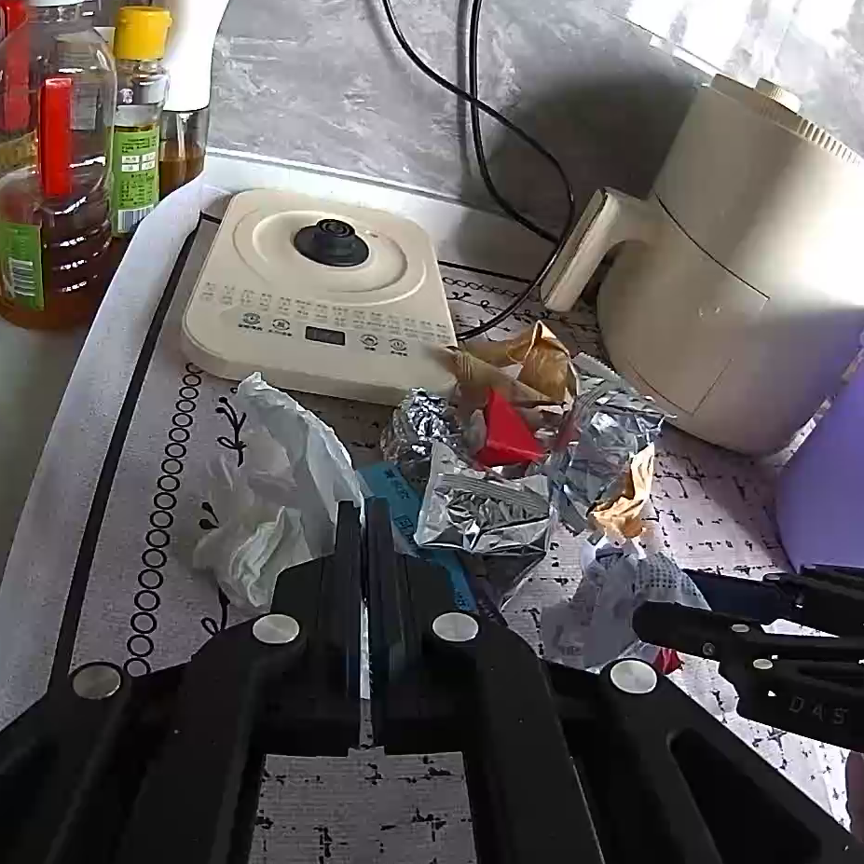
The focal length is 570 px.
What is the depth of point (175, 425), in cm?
29.9
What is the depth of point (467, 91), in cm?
43.6
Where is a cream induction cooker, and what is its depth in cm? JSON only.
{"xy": [318, 294], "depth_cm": 37.4}
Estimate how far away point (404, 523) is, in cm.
25.2
